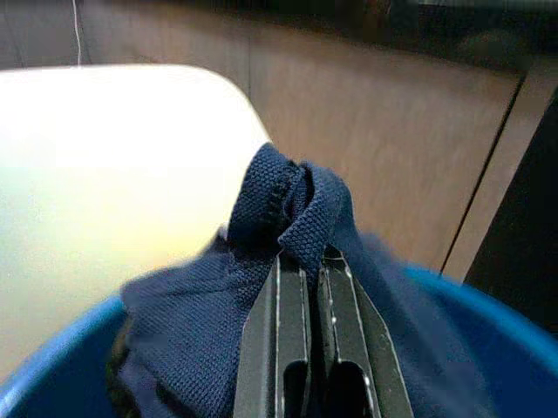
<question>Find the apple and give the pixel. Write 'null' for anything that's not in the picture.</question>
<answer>null</answer>
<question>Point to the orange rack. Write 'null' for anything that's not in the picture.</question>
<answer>null</answer>
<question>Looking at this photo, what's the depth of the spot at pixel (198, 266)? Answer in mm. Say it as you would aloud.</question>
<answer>one hundred twenty-three millimetres</answer>
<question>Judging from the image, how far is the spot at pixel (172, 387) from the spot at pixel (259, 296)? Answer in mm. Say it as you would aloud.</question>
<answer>thirty-eight millimetres</answer>
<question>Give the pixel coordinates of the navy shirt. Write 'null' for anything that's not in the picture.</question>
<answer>(288, 205)</answer>
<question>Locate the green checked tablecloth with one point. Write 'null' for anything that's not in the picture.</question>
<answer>null</answer>
